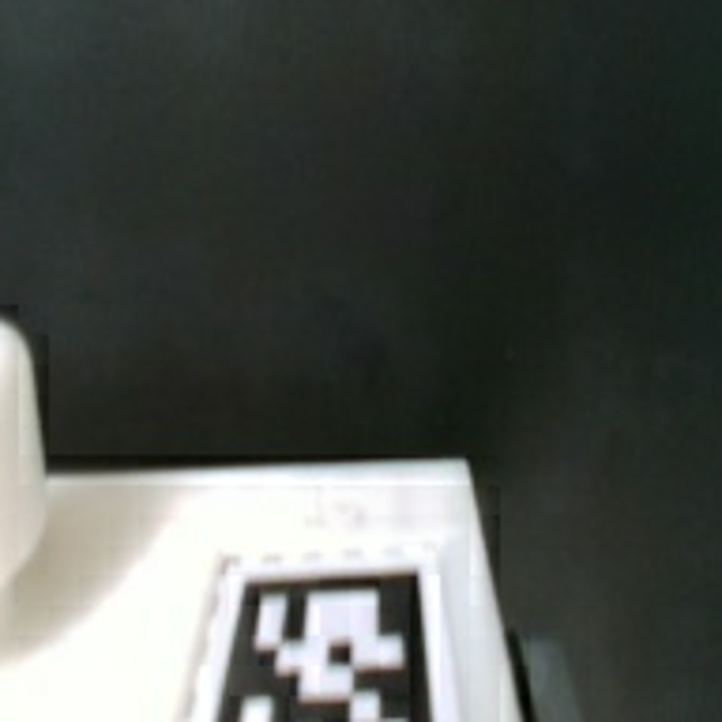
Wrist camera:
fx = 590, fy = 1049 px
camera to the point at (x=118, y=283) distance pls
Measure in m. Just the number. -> 0.095
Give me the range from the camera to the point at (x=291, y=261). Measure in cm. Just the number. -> 9.6
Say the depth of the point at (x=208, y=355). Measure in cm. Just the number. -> 9.8
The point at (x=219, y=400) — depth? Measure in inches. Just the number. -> 3.9
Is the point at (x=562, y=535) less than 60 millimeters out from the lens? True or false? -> false
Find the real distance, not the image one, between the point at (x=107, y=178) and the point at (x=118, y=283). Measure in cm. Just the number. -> 0.9
